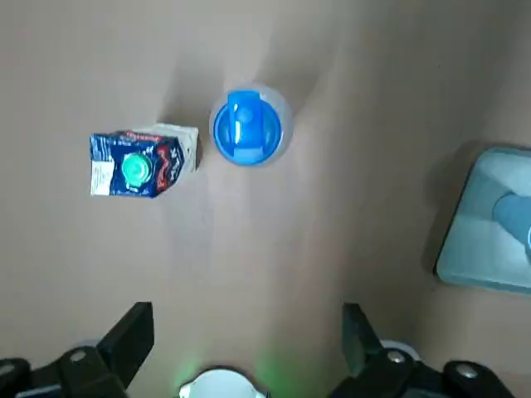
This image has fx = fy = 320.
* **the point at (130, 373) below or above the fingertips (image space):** Below
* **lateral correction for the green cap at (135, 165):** Left
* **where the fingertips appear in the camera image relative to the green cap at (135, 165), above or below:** Below
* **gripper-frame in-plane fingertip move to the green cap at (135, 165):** Left: 6 in, then up: 3 in
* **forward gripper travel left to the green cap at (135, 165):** 8 in
